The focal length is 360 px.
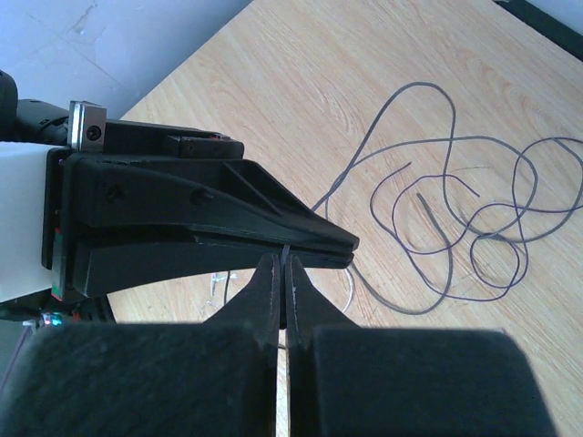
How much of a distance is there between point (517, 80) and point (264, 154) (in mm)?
336

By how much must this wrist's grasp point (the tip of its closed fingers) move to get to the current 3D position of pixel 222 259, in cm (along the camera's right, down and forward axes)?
(-2.7, 0.0, 1.5)

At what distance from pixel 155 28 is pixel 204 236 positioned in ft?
2.068

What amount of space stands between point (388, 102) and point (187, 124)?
333 millimetres

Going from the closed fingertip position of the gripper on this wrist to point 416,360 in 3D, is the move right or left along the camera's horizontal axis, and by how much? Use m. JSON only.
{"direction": "right", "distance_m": 0.017}

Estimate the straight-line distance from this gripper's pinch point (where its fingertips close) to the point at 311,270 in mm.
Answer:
314

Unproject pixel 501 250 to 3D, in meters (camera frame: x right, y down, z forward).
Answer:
(0.225, 0.033, 0.384)

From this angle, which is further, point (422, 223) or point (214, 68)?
point (214, 68)

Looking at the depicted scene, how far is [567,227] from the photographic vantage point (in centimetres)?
36.7

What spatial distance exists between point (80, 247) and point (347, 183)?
37.3 centimetres

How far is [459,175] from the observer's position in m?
0.421

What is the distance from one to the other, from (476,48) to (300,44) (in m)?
0.255

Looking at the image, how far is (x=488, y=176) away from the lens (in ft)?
1.339

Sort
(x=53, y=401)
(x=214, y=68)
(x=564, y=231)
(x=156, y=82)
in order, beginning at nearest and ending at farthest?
1. (x=53, y=401)
2. (x=564, y=231)
3. (x=214, y=68)
4. (x=156, y=82)

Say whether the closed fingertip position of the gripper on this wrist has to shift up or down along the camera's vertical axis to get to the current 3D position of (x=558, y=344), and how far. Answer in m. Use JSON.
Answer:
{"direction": "down", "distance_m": 0.103}

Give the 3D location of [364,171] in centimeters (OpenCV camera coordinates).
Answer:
(9.2, -6.4, 46.5)

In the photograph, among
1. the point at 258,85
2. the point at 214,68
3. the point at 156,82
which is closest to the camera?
the point at 258,85

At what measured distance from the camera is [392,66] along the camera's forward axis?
1.602 feet

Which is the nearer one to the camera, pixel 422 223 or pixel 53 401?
pixel 53 401

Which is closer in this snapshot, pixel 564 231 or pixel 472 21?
pixel 564 231

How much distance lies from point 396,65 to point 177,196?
0.439 m

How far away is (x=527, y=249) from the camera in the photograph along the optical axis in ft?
1.232

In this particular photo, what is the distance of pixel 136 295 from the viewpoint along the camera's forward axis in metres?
0.553

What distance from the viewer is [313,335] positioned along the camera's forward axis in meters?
0.033

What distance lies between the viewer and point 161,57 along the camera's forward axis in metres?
0.686

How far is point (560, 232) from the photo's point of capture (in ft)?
1.208

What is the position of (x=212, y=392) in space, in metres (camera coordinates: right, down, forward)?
(-0.009, 0.018, 0.037)
